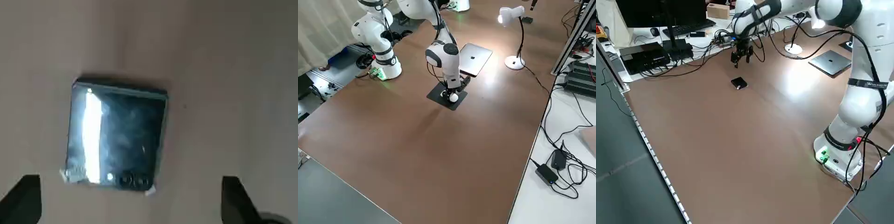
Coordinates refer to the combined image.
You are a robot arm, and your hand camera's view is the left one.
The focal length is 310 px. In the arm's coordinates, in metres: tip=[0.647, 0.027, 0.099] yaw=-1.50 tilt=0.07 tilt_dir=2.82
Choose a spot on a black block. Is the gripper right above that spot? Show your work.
Black block: pixel (116, 134)
Going straight down, the gripper lands at: (143, 124)
Offset right in the image ≈ -0.021 m
Offset up in the image ≈ -0.008 m
Image right, in the arm's axes = (cos(yaw), sin(yaw)) = (cos(-1.50), sin(-1.50)) = (0.071, -0.997)
Image up, in the arm's axes = (-sin(yaw), cos(yaw)) = (0.997, 0.071)
Move = offset right × image right + offset up × image up = -0.021 × (0.071, -0.997) + (-0.008) × (0.997, 0.071) = (-0.009, 0.020) m
Goal = tip + move = (0.647, 0.027) + (-0.009, 0.020) = (0.638, 0.047) m
Length of the move = √((-0.009)² + 0.020²) = 0.022 m
Lined up (within 0.02 m)? 0.022 ≥ 0.02, so no
